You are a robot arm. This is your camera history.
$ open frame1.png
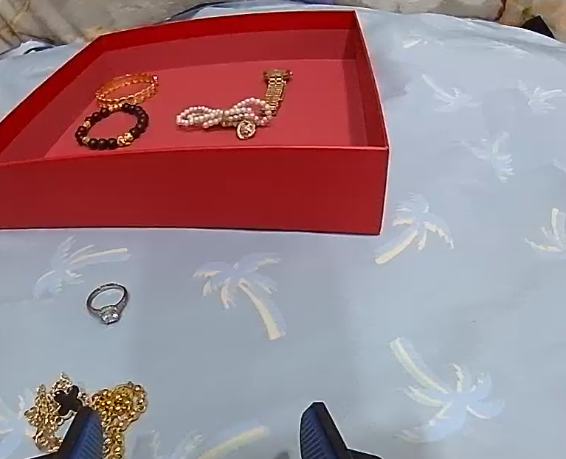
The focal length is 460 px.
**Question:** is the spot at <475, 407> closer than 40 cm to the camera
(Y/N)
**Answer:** Y

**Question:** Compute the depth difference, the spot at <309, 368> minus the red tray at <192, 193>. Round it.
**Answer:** -5 cm

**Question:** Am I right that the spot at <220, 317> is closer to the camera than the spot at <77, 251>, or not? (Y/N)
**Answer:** Y

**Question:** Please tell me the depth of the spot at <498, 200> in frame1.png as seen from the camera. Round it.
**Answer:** 25 cm

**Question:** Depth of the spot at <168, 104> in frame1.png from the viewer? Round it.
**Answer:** 35 cm

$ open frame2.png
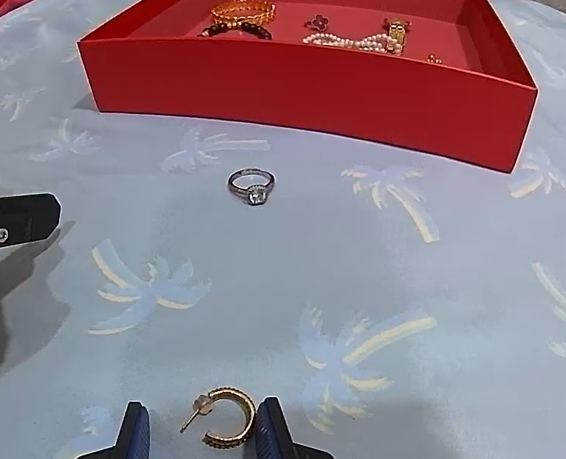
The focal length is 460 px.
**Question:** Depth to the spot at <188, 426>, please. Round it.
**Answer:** 12 cm

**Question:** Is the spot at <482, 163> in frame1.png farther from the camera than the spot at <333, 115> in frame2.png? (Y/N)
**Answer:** Y

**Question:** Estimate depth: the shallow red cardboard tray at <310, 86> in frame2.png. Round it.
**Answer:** 22 cm

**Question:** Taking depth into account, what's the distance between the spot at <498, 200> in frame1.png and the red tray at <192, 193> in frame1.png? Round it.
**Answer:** 17 cm

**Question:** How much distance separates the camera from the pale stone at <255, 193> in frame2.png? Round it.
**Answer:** 19 cm

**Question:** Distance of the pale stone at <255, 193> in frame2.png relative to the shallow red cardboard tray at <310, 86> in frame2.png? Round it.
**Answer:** 7 cm

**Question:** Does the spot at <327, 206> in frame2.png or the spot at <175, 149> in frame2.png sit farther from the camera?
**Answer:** the spot at <175, 149> in frame2.png

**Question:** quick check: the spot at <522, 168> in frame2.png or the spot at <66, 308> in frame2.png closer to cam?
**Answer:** the spot at <66, 308> in frame2.png

